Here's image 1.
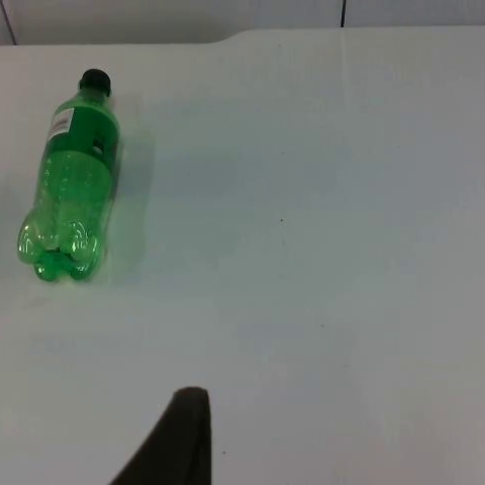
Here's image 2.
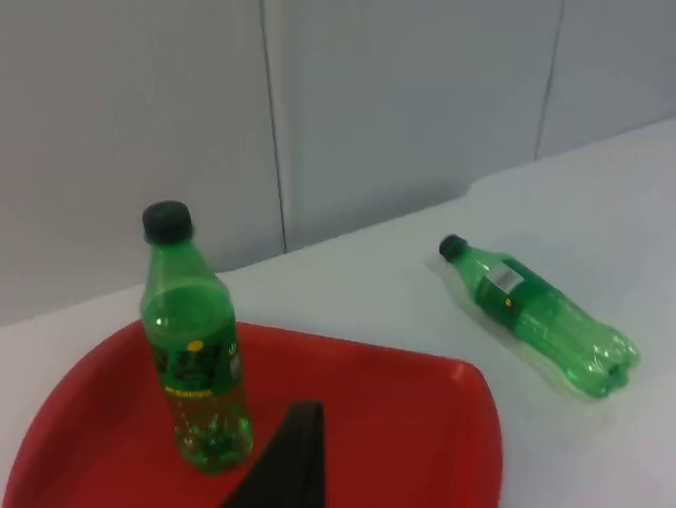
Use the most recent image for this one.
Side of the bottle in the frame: right.
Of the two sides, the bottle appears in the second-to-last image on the left.
